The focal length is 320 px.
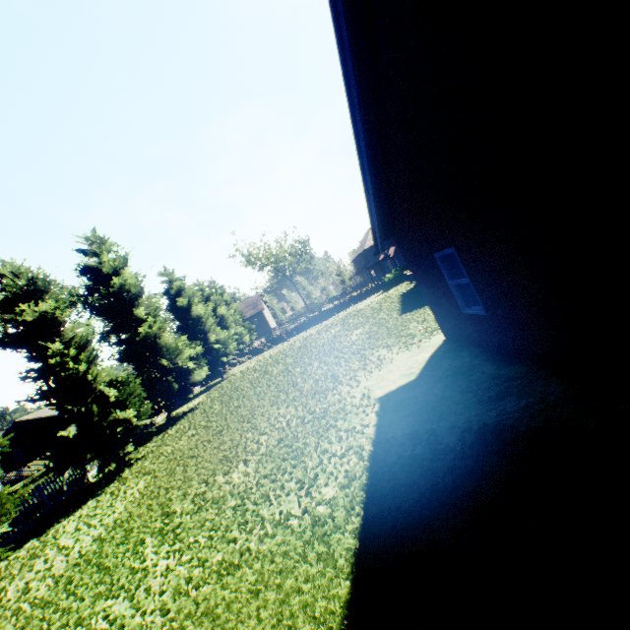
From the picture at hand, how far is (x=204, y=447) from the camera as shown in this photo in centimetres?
1084

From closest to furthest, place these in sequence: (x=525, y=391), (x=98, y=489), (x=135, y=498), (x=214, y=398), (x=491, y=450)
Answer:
(x=491, y=450) < (x=525, y=391) < (x=135, y=498) < (x=98, y=489) < (x=214, y=398)

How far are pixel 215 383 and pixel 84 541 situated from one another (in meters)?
23.0

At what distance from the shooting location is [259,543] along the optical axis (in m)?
4.70

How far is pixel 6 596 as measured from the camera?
7426 millimetres

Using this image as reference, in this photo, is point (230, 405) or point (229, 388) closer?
point (230, 405)

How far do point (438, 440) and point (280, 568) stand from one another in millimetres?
2831

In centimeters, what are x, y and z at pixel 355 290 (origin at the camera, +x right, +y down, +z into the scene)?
(815, -481, 6281)

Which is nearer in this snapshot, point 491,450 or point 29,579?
point 491,450

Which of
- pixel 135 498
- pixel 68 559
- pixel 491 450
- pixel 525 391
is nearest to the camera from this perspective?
pixel 491 450

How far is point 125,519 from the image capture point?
808 cm

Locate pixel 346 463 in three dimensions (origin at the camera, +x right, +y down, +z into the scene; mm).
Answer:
(546, 2607, 5543)

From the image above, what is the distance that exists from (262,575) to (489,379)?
4.85m

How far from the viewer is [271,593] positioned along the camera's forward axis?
3686mm

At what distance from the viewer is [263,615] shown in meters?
3.44

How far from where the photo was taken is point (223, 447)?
978cm

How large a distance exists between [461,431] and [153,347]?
21.3m

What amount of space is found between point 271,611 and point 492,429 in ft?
11.6

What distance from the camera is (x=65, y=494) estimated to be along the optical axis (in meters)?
13.7

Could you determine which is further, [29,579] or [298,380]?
[298,380]

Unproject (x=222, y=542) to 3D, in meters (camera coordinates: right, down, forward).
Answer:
(-1.50, 3.71, 5.12)

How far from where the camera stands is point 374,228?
905 centimetres

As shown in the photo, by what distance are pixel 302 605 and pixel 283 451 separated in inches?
158
